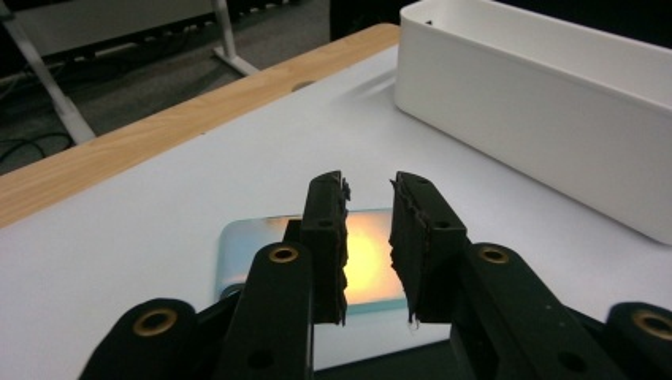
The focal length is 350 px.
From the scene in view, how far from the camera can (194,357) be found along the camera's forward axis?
5.8cm

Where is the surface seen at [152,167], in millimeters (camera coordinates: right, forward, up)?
(-157, 294, 20)

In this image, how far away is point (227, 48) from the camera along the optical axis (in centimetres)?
167.1

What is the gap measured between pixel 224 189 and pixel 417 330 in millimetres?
179

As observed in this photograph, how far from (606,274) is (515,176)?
0.321 ft

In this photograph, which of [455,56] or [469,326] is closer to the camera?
[469,326]

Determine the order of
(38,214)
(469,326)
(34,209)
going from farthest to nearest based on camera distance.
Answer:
1. (34,209)
2. (38,214)
3. (469,326)

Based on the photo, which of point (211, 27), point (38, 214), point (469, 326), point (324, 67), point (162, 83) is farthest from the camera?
point (211, 27)

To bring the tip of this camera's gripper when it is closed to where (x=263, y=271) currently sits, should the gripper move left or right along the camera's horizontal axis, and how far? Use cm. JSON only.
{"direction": "left", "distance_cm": 2.4}

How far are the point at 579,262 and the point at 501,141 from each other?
0.109 meters

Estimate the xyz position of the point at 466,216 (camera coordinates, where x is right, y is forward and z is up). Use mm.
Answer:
(100, 263, -20)

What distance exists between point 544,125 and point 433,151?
0.296ft

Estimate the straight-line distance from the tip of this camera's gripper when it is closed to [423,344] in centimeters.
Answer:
12.2

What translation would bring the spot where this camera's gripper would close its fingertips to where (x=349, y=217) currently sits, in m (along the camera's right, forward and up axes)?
(0.000, 0.145, -0.013)

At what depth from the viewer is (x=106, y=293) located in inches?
8.41

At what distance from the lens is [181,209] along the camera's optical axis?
0.858 feet

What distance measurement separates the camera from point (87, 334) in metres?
0.196

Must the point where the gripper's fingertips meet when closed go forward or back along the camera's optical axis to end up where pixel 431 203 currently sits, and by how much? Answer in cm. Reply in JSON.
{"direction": "back", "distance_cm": 2.6}

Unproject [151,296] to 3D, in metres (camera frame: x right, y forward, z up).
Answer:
(-0.115, 0.213, -0.066)

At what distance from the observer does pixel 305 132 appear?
332 mm

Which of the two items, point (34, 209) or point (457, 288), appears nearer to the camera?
point (457, 288)

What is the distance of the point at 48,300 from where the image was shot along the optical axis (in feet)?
0.689

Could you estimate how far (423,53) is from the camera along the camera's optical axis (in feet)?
0.968

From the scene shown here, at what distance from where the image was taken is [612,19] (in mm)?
661

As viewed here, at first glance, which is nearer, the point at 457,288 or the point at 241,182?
the point at 457,288

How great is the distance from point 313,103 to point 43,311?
0.276 meters

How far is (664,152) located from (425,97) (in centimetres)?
17.4
